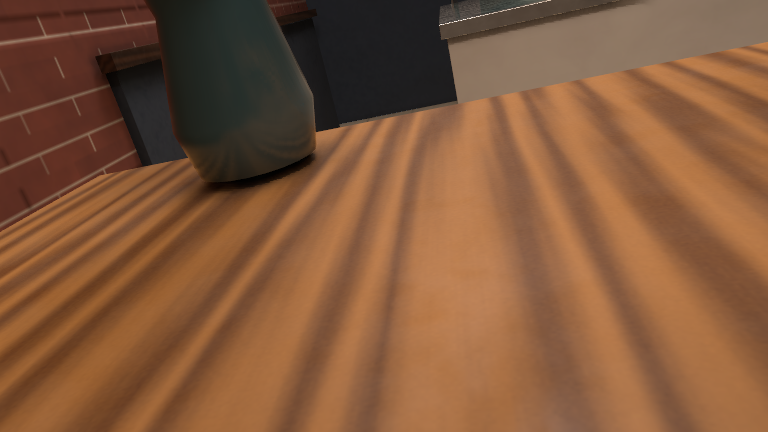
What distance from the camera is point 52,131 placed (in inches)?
62.84

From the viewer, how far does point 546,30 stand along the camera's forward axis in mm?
1873

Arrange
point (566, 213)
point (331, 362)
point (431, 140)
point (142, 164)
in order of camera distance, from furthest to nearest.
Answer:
point (142, 164) → point (431, 140) → point (566, 213) → point (331, 362)

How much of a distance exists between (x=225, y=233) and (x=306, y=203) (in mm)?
65

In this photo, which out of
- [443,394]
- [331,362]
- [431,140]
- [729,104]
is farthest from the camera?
[431,140]

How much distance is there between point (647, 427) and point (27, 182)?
168.6 centimetres

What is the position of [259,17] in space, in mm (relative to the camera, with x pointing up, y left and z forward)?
(175, 110, 480)

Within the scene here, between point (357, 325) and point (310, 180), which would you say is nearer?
point (357, 325)

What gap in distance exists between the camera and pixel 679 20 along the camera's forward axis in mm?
1821

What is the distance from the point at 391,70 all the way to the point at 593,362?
16.462 ft

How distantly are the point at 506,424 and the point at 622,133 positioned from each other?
1.003 ft

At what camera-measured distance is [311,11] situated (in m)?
4.557

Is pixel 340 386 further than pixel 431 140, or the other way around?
pixel 431 140

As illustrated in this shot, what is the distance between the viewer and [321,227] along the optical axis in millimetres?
373

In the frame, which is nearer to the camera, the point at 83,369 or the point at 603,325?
the point at 603,325

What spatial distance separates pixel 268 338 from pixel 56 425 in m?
0.093

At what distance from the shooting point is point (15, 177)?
56.72 inches

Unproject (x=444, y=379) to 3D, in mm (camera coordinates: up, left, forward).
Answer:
(-61, -23, 203)

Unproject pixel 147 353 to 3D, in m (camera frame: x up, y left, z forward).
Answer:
(-0.068, 0.117, 0.268)

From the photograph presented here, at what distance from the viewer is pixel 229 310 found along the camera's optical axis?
29.1 cm

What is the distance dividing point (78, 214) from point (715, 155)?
0.562 meters

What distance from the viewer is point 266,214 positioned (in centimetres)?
42.4

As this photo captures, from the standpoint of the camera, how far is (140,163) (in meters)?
1.994
